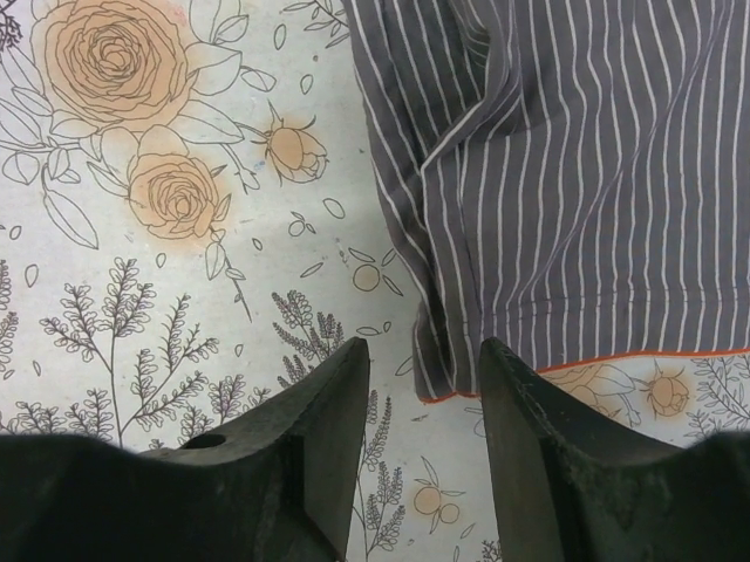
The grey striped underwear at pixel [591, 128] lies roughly 9.4 cm from the fingertips.
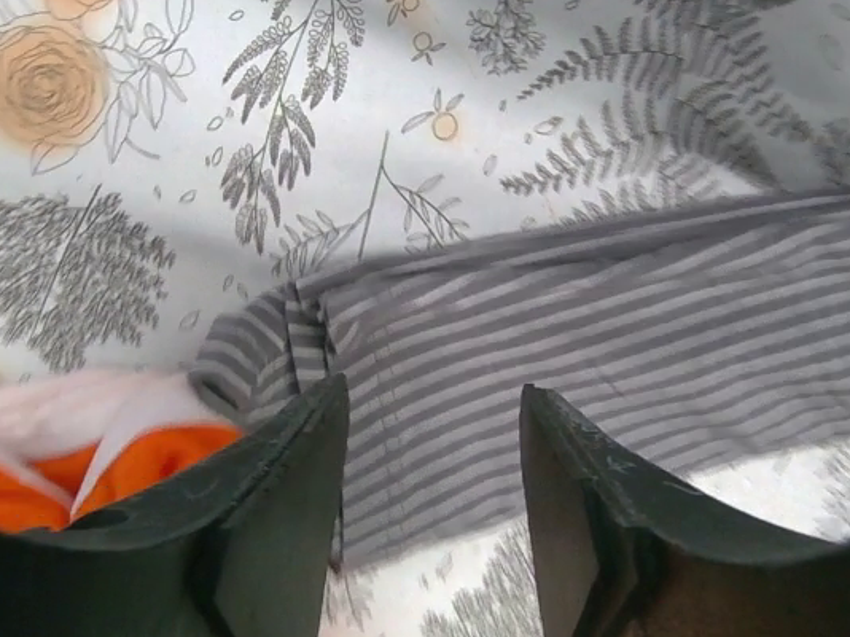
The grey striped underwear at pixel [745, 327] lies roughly 13.6 cm from the fingertips.
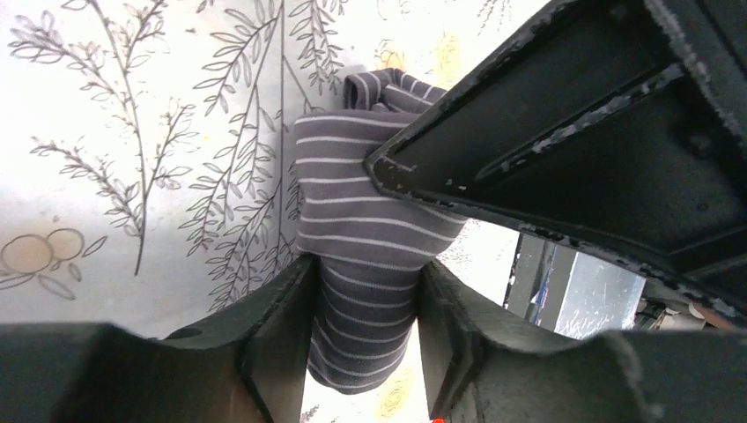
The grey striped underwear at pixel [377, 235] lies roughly 3.1 cm from the fingertips.
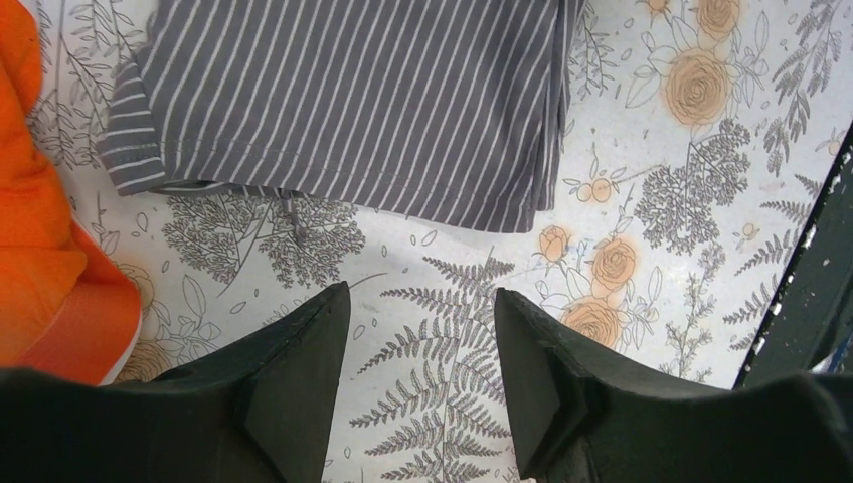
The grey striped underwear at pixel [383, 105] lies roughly 10.5 cm from the fingertips.
